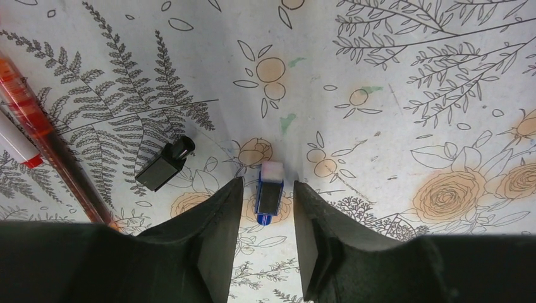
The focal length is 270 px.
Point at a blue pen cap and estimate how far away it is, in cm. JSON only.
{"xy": [268, 194], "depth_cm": 14.8}
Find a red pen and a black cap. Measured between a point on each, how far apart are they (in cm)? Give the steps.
Red pen: at (47, 142), depth ≈ 13.2 cm
Black cap: at (165, 164), depth ≈ 13.2 cm
Gap in the image plane ≈ 5.9 cm
Depth gap = 13.2 − 13.2 = 0.0 cm
Distance = √(gap in the image plane² + depth gap²) = √(5.9² + 0.0²) = 5.9 cm
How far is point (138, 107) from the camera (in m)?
0.129
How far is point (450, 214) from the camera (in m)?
0.167
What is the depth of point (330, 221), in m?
0.087
